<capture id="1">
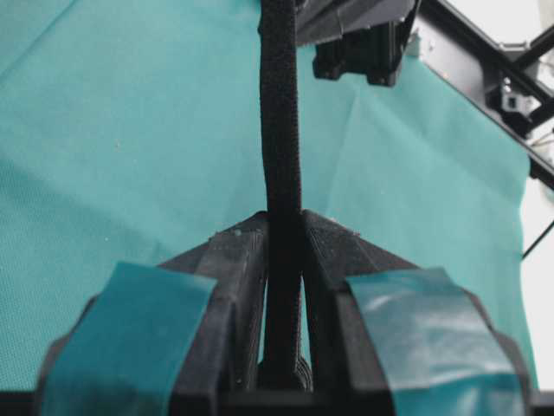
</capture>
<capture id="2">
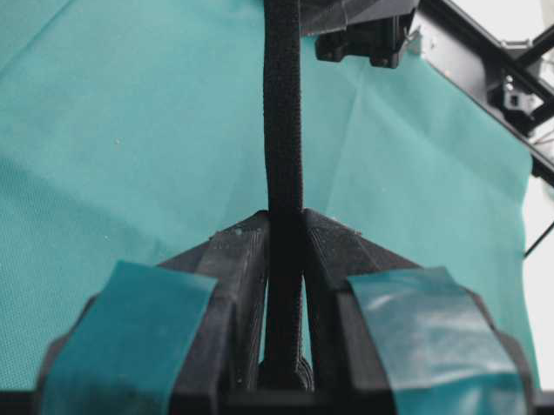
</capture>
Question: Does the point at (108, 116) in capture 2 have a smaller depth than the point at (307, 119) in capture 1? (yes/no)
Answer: yes

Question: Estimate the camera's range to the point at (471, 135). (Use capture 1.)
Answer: about 69.6 cm

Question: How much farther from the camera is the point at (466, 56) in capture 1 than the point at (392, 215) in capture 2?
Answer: 33.9 cm

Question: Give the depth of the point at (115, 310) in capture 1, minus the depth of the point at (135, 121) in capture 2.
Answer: -32.8 cm

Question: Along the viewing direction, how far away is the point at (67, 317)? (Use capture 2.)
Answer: about 30.7 cm

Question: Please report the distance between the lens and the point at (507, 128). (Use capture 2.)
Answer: about 80.4 cm

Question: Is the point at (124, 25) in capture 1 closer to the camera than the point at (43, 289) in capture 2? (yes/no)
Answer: no

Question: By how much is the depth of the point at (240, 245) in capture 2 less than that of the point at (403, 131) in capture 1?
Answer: 49.5 cm

